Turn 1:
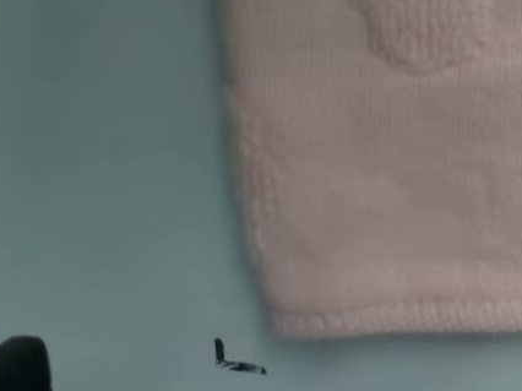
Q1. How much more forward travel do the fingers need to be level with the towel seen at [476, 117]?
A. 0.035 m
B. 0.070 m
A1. A

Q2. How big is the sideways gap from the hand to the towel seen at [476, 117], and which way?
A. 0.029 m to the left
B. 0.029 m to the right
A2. B

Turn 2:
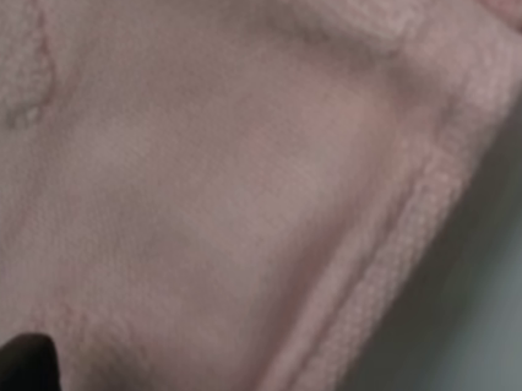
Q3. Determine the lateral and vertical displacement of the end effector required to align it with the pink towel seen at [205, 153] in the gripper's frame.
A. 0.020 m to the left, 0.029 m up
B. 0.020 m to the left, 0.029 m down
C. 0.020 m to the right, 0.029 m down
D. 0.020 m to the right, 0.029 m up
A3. A

